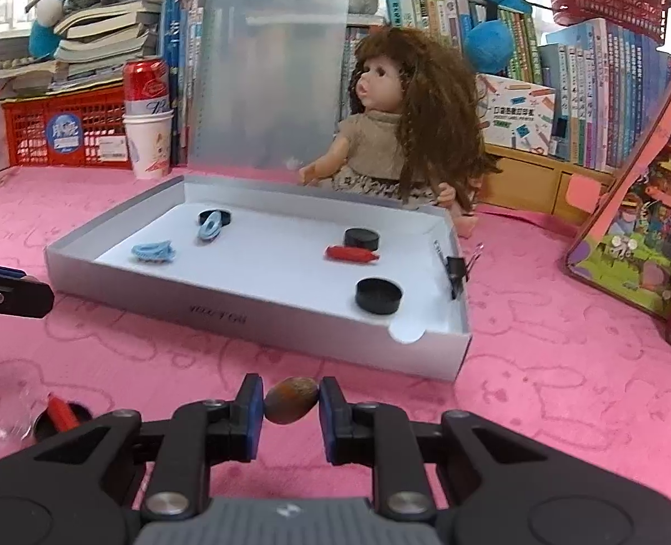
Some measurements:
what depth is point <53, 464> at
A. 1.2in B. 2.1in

B.

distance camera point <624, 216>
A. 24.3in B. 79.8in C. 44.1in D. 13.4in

D.

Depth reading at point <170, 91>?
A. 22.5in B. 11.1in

A.

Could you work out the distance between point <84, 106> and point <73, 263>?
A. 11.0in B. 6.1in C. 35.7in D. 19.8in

D.

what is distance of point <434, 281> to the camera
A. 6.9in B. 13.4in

B.

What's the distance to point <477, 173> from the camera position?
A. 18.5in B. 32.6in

A.

